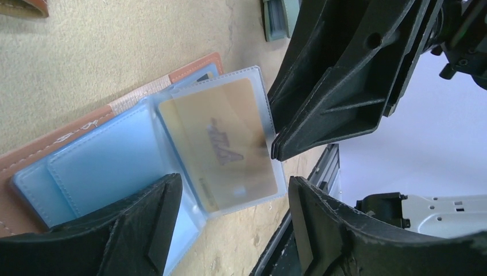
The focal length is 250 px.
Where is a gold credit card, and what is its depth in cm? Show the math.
Location: (212, 118)
Opposite edges: (181, 159), (264, 135)
Span in the image = √((264 − 181)² + (159 − 135)²) = 86 px
Actual span ≈ 5.3 cm
Distance = focal length × actual span / span in the image = 250 × 5.3 / 86 = 15.4 cm
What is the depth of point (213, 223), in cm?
19.8
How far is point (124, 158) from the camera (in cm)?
12.3
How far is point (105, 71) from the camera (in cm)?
12.0
